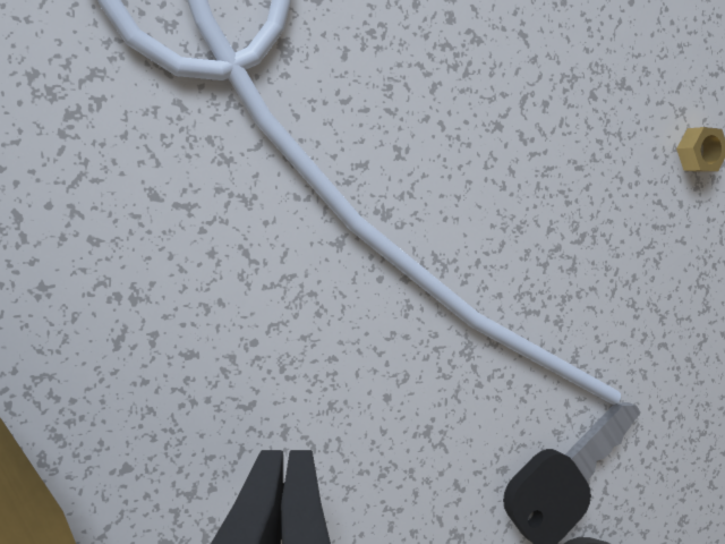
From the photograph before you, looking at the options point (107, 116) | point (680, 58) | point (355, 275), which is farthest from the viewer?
point (680, 58)

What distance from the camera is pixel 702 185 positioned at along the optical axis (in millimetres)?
174

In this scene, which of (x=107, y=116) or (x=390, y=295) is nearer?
(x=107, y=116)

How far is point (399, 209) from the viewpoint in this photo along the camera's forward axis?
0.144 m

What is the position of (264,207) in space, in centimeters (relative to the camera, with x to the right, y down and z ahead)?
(-1.8, -1.2, 13.3)

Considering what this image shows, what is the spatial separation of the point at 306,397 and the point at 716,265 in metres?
0.106

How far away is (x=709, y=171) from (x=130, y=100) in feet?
0.419

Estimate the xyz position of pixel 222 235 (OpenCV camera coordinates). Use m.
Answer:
(-0.025, -0.006, 0.131)

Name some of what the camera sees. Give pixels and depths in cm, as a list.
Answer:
- key (563,479): 16.2 cm
- nut (710,150): 17.1 cm

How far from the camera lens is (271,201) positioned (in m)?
0.134

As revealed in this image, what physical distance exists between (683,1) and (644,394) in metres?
0.090

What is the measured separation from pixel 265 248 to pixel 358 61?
0.039 meters

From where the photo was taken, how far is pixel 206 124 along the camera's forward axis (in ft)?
0.419

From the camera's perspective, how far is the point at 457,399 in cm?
15.4

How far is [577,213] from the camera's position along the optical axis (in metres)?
0.161

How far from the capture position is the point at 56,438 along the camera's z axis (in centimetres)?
12.4

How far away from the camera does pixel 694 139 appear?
0.544 feet

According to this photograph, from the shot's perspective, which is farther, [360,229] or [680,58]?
[680,58]
